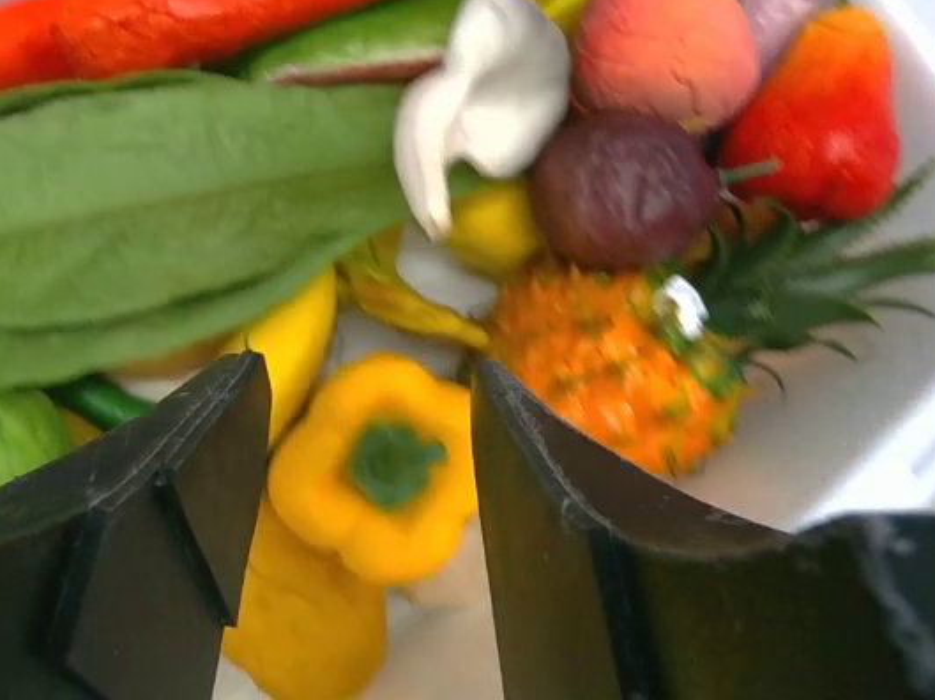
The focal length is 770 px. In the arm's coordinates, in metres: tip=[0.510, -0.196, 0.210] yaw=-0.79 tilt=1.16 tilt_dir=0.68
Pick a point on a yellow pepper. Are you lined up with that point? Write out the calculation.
Yellow pepper: at (372, 462)
Going straight down, the gripper lands at: (303, 415)
Offset right in the picture ≈ 0.021 m
Offset up in the picture ≈ -0.014 m
Picture right, in the arm's axes = (cos(yaw), sin(yaw)) = (cos(-0.79), sin(-0.79)) = (0.704, -0.710)
Picture up, in the arm's axes = (-sin(yaw), cos(yaw)) = (0.710, 0.704)
Move = offset right × picture right + offset up × picture up = 0.021 × (0.704, -0.710) + (-0.014) × (0.710, 0.704) = (0.005, -0.025) m
Target = tip + move = (0.510, -0.196) + (0.005, -0.025) = (0.515, -0.221) m
Length of the move = √(0.005² + (-0.025)²) = 0.025 m
Lined up (within 0.02 m)? 0.025 ≥ 0.02, so no
